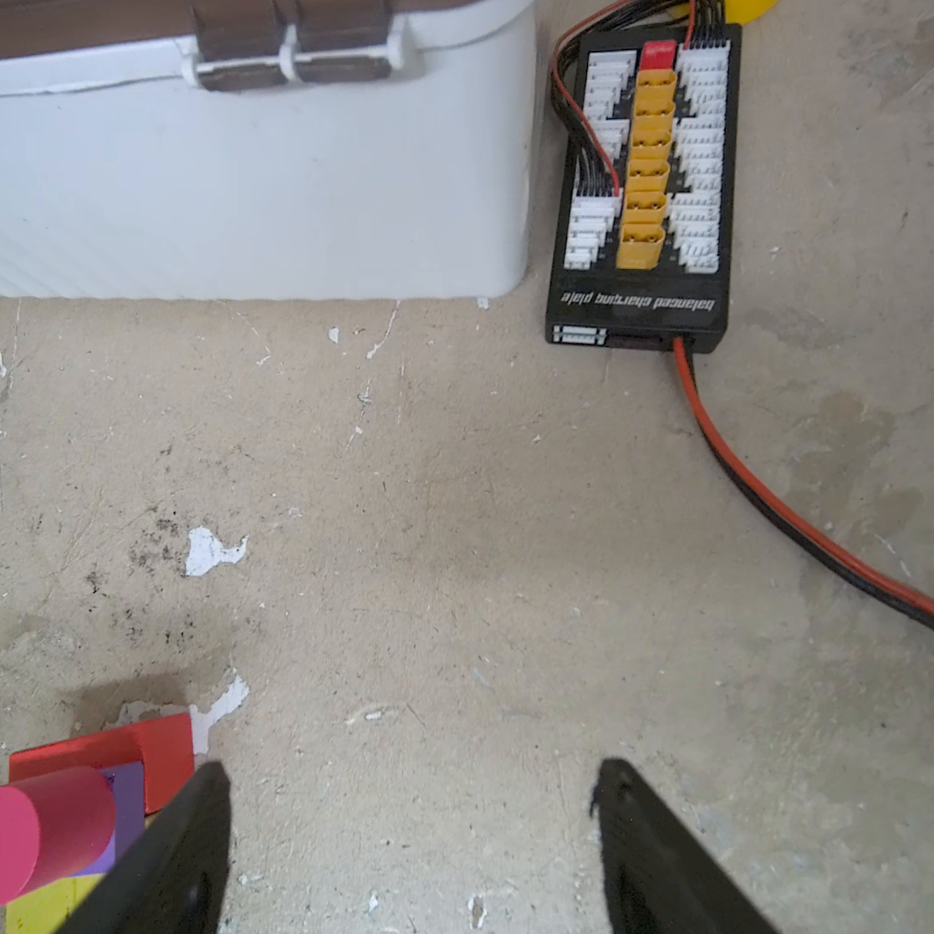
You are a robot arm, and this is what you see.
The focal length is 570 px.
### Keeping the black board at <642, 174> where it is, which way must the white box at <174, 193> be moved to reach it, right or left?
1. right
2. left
1

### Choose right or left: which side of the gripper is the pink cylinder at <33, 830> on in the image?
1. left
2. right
1

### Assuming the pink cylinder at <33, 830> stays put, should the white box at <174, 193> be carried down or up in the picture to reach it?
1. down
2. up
1

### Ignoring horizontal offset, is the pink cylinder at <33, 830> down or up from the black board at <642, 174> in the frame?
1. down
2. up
1

